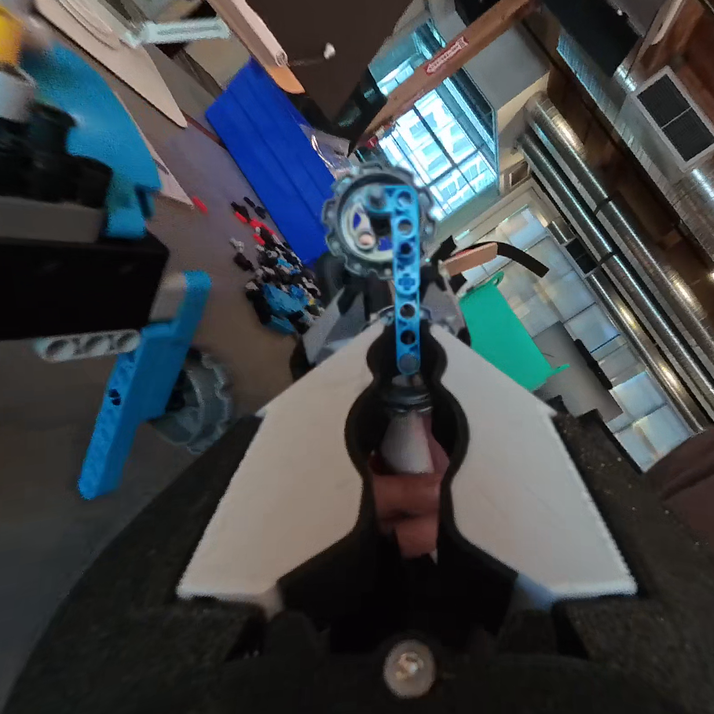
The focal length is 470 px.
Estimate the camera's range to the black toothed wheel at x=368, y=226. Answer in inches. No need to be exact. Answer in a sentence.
The distance from the camera to the black toothed wheel at x=368, y=226 is 5 inches.
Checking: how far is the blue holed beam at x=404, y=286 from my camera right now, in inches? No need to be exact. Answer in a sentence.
The blue holed beam at x=404, y=286 is at a depth of 5 inches.
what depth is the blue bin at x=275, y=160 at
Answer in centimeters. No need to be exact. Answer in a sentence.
Along the camera's viewing axis, the blue bin at x=275, y=160 is 65 centimeters out.
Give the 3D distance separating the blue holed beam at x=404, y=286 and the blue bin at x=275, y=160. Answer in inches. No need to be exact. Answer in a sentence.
The blue bin at x=275, y=160 lies at a distance from the blue holed beam at x=404, y=286 of about 23 inches.
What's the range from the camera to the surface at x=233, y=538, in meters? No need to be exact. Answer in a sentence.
The distance between the lens and the surface at x=233, y=538 is 0.07 meters.
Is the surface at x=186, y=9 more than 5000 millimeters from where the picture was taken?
no
